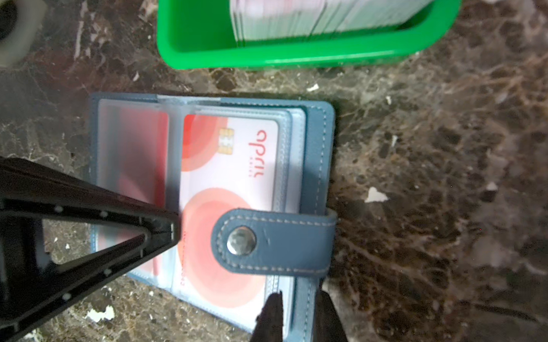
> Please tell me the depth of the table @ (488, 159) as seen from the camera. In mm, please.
84
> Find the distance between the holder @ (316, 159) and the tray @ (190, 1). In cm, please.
7.4
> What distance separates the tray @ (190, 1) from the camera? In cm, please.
9.7
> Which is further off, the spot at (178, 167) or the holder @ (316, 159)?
spot at (178, 167)
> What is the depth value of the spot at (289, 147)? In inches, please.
4.0
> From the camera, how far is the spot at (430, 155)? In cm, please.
9.2
